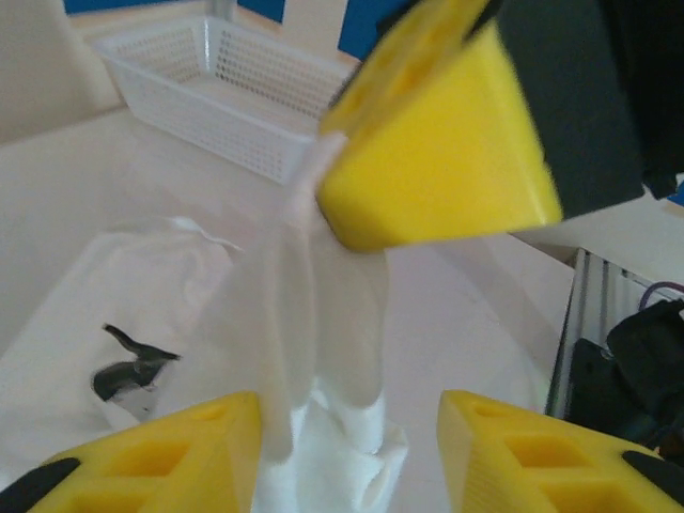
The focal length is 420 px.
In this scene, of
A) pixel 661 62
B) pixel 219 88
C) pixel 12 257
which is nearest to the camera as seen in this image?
pixel 661 62

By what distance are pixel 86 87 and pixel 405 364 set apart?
0.587 meters

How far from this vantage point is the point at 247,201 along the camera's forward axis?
1.817 ft

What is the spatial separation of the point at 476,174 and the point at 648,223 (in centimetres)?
68.2

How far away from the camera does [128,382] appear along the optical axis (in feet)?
1.010

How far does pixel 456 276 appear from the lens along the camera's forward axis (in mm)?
547

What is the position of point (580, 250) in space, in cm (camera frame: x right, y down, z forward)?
(37.8, -0.8, 66.3)

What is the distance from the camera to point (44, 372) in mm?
340

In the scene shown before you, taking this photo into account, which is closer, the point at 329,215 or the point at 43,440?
the point at 329,215

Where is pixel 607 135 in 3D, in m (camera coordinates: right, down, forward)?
(0.050, -0.023, 0.079)

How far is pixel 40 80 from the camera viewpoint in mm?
543

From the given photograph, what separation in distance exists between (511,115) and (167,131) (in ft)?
2.119

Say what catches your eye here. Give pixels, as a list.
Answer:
- shirt (322,322)

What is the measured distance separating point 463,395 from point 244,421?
4.5 cm

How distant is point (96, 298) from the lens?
1.311 ft

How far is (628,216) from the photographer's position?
61.1 cm

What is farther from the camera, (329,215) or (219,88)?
(219,88)

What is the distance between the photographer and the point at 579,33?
7.2 cm
